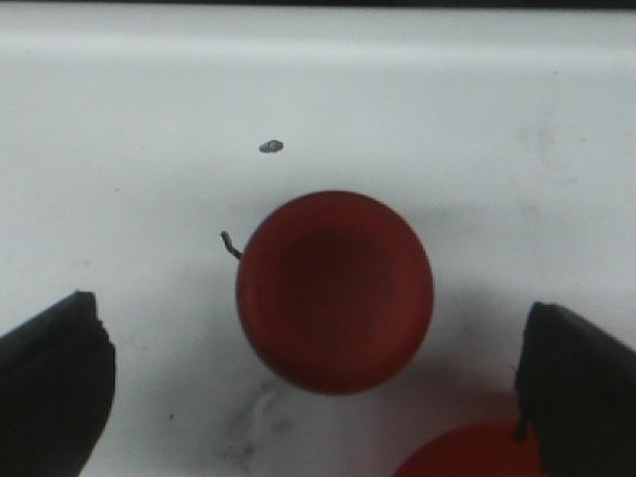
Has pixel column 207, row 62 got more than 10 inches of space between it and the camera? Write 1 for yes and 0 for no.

0

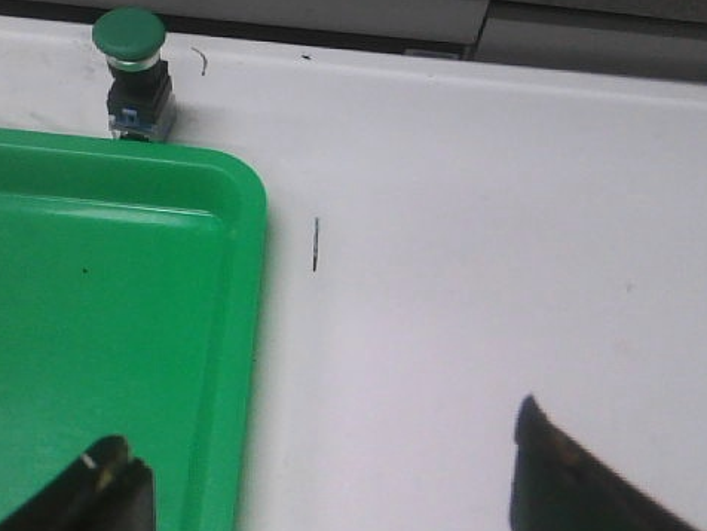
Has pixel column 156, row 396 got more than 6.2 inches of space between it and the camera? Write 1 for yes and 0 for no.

1

